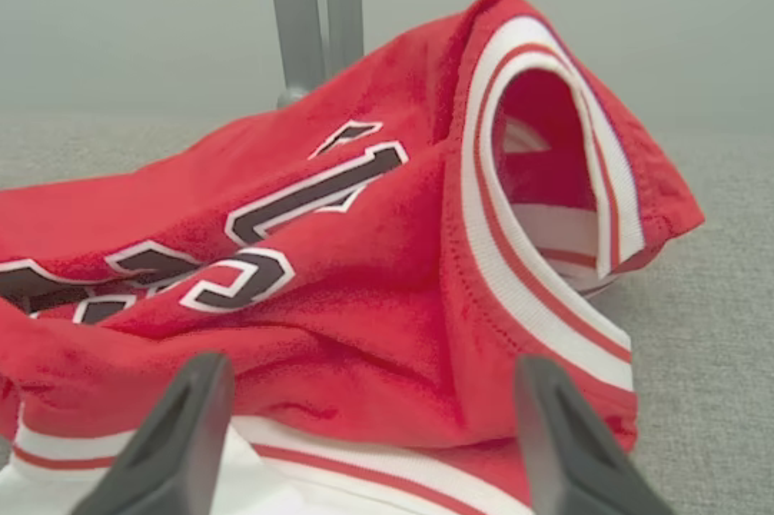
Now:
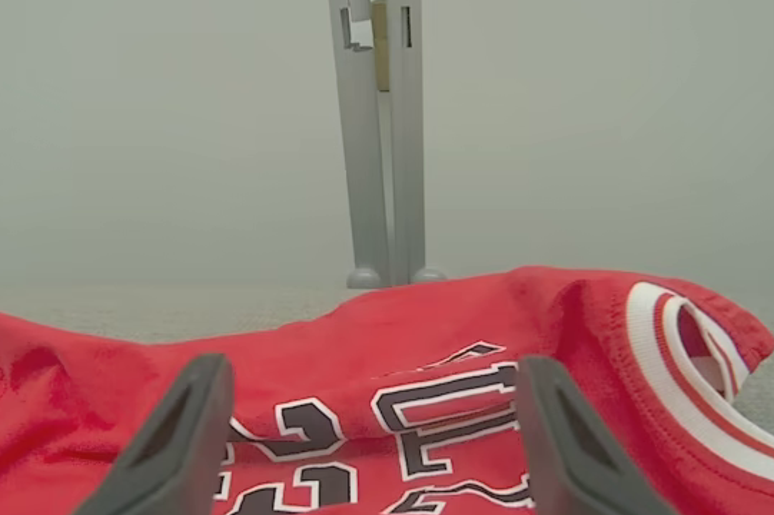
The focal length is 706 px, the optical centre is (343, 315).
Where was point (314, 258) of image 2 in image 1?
[238, 74]
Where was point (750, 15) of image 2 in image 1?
out of view
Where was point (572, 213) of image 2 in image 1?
hidden
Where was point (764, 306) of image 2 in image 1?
[727, 153]
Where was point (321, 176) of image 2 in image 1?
out of view
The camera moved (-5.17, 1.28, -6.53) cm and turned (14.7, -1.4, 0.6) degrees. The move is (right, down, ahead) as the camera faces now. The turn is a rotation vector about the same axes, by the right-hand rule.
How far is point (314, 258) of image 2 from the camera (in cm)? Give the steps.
In image 1: (238, 74)
Lens distortion: small
With the camera's turn undone = (238, 74) rotated by (-14.7, 1.4, -0.6) degrees = (259, 265)
Shift in x = 259 − 314 = -55 px
Pixels from centre = 259 − 343 = -84 px
Depth = (focal length × move right − pixels from centre × move ahead) / shift = (706 × (-5.17) − (-84) × (-6.53)) / (-55) = (-3650.02 − 548.52) / (-55) = -4198.54 / (-55) = 76.3 cm
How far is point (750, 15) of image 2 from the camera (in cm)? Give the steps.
In image 1: out of view, so can't triangulate
Depth by eye ≈ 57.8 cm
